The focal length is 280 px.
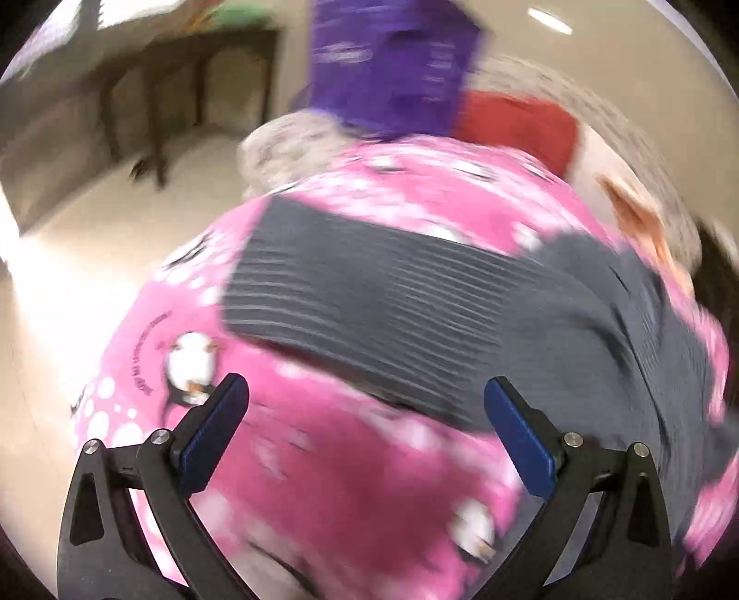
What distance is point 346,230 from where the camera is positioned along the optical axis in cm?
21.6

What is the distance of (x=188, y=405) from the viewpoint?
0.12 meters

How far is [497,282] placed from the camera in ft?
0.70

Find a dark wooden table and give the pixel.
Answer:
[177,50]

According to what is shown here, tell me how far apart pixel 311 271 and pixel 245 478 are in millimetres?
122

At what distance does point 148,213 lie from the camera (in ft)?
3.25

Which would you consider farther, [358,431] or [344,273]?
[344,273]

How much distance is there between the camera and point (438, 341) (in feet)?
0.60

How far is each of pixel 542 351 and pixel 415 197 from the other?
0.19 m

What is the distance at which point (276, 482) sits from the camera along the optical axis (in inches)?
4.45

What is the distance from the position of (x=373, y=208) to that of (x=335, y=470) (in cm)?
21.2

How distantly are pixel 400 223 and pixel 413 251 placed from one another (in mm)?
41

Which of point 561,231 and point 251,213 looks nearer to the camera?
point 251,213

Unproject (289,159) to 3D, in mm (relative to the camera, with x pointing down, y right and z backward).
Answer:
(-253, -135, -444)

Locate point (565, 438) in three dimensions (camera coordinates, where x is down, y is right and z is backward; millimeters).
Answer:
(40, 59, -62)

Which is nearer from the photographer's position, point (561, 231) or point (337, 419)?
point (337, 419)

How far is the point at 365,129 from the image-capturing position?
1.523ft

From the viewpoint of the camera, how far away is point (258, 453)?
120 mm
